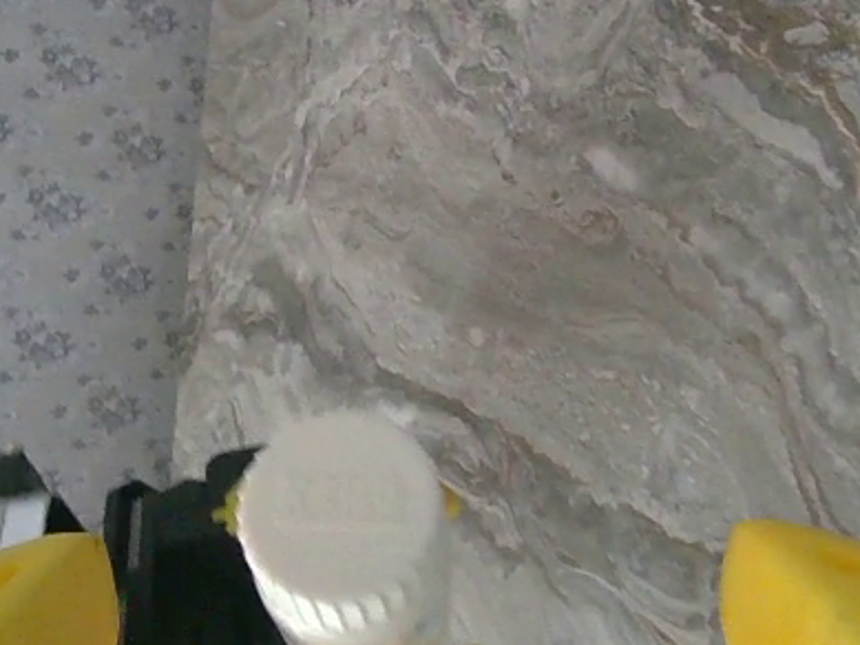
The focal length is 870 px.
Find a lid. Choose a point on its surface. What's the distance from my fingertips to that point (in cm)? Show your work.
Where the fingertips would meet: at (417, 568), depth: about 9.3 cm
Lid: at (343, 517), depth: about 16.9 cm
Forward = object depth - fingertip depth = 16.9 - 9.3 = 7.6 cm
Right of the fingertips: about -1.4 cm
Down from the fingertips: about 1.9 cm
Straight-line distance = sqrt(forward^2 + right^2 + down^2) = sqrt(7.6^2 + (-1.4)^2 + 1.9^2) = 8.0 cm
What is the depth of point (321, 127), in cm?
57.3
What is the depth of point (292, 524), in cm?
16.9
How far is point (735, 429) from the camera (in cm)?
32.4
